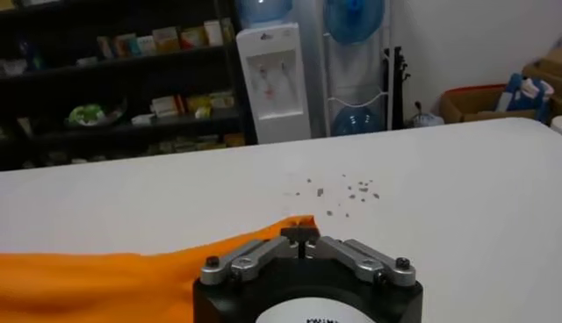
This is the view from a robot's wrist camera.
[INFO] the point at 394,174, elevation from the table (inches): 0
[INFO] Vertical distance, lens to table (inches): 9
